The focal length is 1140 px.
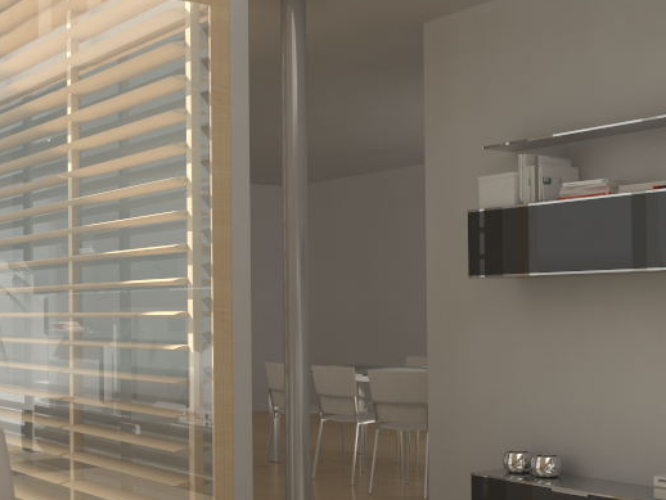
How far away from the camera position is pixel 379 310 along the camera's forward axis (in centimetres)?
1242

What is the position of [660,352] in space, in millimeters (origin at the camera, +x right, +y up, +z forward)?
(1353, -426, 4709)

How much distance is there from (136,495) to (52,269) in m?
1.04

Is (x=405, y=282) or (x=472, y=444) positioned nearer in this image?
(x=472, y=444)

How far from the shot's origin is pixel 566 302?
5.14 m

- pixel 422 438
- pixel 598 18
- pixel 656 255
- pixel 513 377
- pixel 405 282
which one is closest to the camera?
pixel 656 255

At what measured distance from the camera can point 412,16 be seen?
5847 mm

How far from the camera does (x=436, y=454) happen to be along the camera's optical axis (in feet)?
19.1

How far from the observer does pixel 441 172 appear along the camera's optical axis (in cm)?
586

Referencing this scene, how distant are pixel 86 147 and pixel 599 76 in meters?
2.23

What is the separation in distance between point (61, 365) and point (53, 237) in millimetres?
533

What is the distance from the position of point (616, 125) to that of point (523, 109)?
0.77 meters

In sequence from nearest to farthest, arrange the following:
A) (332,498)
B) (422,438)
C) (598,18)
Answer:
(598,18) < (332,498) < (422,438)

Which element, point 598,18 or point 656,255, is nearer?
point 656,255

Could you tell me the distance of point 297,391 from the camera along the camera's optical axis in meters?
5.31

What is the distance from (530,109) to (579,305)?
957mm

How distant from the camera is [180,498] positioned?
4.99 meters

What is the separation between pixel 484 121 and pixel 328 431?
20.2 feet

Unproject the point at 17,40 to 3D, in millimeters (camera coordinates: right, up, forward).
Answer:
(-1285, 851, 4666)

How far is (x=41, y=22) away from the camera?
15.5 ft

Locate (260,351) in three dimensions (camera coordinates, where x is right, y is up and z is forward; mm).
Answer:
(-864, -1210, 13521)

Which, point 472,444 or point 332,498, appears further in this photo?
point 332,498

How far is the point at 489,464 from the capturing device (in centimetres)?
552
